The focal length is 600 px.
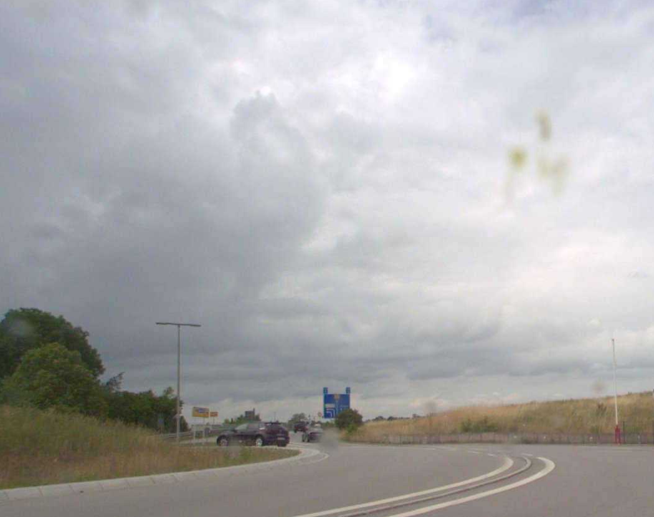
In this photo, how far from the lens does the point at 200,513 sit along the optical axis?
1015cm

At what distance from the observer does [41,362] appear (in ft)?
189

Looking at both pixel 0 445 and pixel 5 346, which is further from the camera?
pixel 5 346

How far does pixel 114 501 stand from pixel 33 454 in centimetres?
912

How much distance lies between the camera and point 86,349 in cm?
7361

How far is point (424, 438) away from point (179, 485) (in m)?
31.7

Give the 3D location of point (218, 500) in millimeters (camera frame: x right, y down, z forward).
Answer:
(-1888, 4261, 11429)

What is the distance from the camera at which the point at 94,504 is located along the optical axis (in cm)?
1190

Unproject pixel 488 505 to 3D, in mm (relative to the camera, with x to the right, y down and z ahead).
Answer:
(2435, 3776, 8909)

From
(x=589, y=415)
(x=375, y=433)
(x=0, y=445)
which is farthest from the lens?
(x=375, y=433)

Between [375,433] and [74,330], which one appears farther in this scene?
[74,330]

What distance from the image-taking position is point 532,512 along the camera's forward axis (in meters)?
8.03

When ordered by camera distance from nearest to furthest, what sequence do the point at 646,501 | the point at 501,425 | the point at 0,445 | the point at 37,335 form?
the point at 646,501 < the point at 0,445 < the point at 501,425 < the point at 37,335

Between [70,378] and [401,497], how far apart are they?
5107 cm

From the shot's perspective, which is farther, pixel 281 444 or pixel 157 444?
pixel 281 444

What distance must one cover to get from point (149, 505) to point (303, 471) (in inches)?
238

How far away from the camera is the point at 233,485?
13972mm

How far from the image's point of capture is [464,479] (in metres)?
13.1

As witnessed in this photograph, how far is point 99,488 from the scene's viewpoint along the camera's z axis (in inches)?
546

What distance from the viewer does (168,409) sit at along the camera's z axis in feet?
254

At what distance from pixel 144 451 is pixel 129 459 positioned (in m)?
2.05

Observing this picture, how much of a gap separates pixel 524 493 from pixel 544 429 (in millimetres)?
31032

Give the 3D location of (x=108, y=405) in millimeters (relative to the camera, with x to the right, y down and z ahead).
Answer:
(-20752, 14948, 69280)
